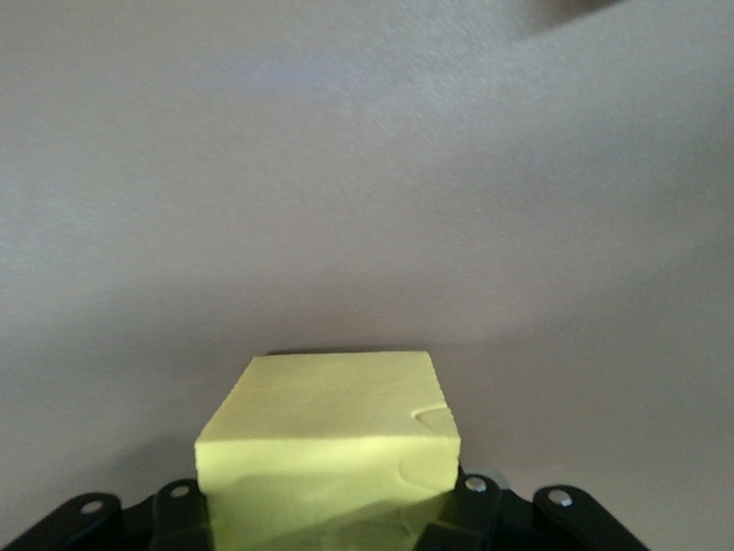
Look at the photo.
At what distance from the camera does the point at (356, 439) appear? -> 10.4 centimeters.
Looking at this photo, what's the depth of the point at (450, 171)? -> 15.9 centimeters.
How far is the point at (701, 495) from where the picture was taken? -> 18.9 centimeters.
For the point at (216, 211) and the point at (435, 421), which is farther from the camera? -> The point at (216, 211).
